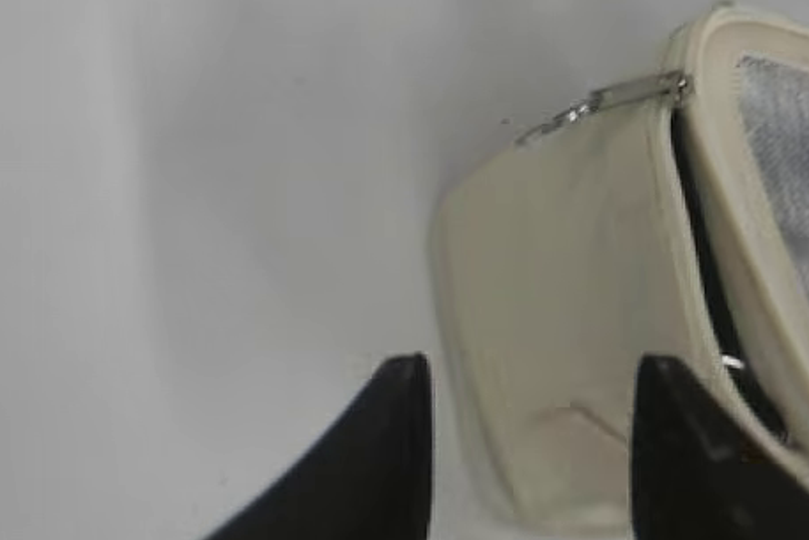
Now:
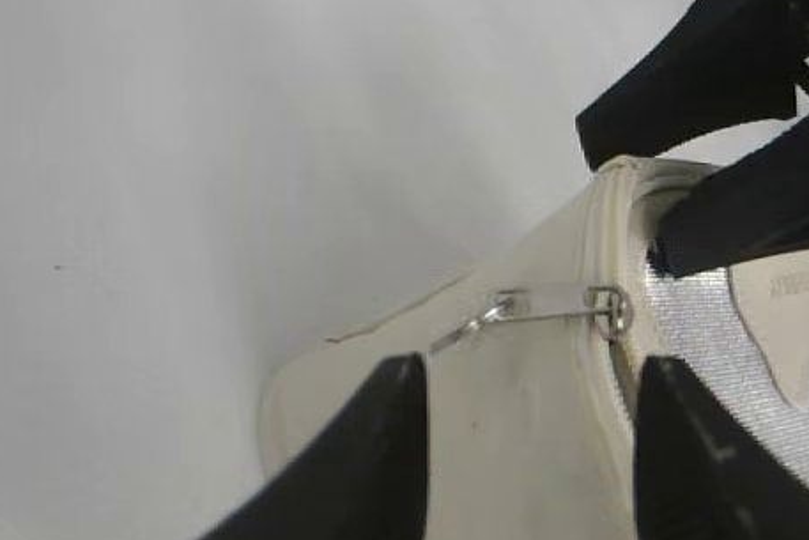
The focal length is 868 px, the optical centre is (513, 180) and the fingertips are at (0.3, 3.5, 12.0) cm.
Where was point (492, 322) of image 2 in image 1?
[587, 113]
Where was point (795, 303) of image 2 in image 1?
out of view
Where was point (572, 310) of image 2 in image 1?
[647, 92]
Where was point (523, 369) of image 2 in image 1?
[607, 147]
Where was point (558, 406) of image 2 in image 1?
[629, 171]
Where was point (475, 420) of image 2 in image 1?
[563, 195]
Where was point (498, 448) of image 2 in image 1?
[583, 213]
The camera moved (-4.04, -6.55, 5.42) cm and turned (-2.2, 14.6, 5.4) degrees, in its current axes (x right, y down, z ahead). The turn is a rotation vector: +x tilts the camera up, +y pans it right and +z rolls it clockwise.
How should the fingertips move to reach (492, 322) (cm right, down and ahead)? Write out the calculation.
In image 1: (587, 113)
Lens distortion: small
Corrected for the turn = (587, 113) rotated by (2.2, -14.6, -5.4) degrees = (356, 82)
Parallax in y = 82 - 322 = -240 px
Pixels from centre = 82 - 180 = -98 px
Depth = (focal length * move down - pixels from centre * move ahead) / parallax = (868 * (-6.55) - (-98) * 5.42) / (-240) = (-5685.4 - (-531.16)) / (-240) = -5154.24 / (-240) = 21.5 cm
Right of the camera = (x - centre x) * depth / focal length = (492 - 513) * 21.5 / 868 = -0.5 cm
Down from the camera = (y - centre y) * depth / focal length = (322 - 180) * 21.5 / 868 = 3.5 cm
From the fingertips = (right, down, depth) - fingertips = (-0.5, 3.5, 21.5) - (0.3, 3.5, 12.0) = (-0.8, 0.0, 9.5) cm
Between the fingers? no
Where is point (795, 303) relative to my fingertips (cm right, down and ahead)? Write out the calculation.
In image 1: out of view, so can't triangulate
Depth by eye ≈ 25.2 cm
Right of the camera = (x - centre x) * depth / focal length = (795 - 513) * 25.2 / 868 = 8.2 cm
Down from the camera = (y - centre y) * depth / focal length = (303 - 180) * 25.2 / 868 = 3.6 cm
From the fingertips = (right, down, depth) - fingertips = (8.2, 3.6, 25.2) - (0.3, 3.5, 12.0) = (7.9, 0.1, 13.2) cm
Between the fingers? no
